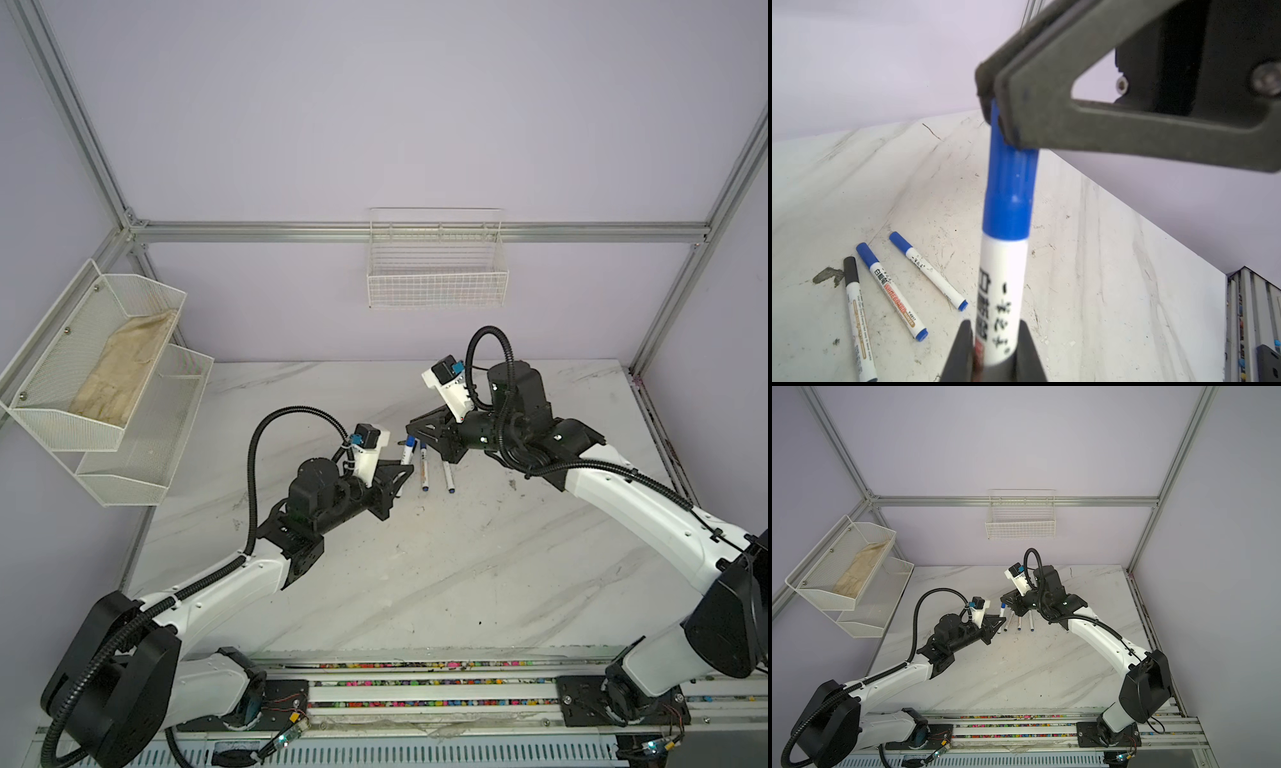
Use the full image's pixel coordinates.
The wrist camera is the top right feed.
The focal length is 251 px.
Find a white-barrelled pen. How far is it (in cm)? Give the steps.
Position in the image: (1003, 282)
Endpoints: (979, 263), (1026, 267)
Span in the image = sqrt((1026 - 979)**2 + (267 - 263)**2) = 47 px
True span ~ 1.3 cm
Distance from the camera = focal length * true span / span in the image = 251 * 1.3 / 47 = 6.9 cm
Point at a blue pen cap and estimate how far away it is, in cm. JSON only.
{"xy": [1010, 190], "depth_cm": 6.5}
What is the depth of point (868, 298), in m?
0.290
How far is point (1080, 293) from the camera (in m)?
0.380
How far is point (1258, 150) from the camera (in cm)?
6.4
